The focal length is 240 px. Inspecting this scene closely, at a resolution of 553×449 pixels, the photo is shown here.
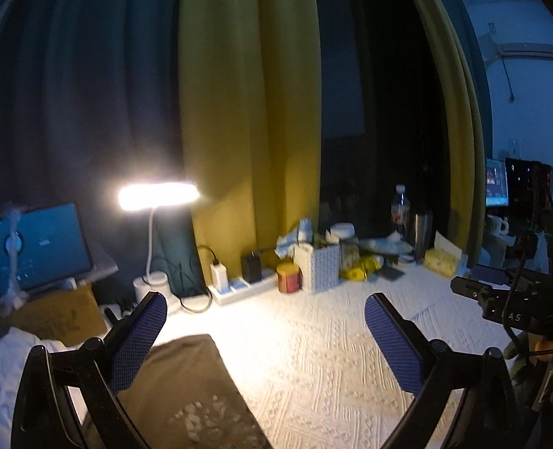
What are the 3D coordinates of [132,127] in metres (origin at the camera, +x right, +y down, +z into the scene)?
(-0.285, -0.196, 0.374)

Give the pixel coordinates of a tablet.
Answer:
(39, 242)

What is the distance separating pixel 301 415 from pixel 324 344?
0.507 feet

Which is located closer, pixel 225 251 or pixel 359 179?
pixel 225 251

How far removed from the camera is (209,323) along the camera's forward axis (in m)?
0.458

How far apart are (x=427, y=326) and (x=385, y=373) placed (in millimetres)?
146

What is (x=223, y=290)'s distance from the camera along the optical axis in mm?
539

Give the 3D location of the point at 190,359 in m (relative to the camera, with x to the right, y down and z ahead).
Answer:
(-0.141, 0.225, 0.325)

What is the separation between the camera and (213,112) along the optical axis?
0.440m

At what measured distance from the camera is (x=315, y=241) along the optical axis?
587 mm

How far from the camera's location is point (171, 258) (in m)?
0.521

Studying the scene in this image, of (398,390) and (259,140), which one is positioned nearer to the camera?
(398,390)

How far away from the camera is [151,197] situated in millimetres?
338

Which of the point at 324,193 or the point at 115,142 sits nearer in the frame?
the point at 115,142

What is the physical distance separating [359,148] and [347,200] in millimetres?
278

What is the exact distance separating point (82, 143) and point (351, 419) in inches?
26.49

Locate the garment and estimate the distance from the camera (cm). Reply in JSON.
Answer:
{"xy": [192, 403], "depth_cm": 24.3}

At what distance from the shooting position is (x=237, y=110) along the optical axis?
1.483ft

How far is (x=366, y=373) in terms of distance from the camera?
306 millimetres
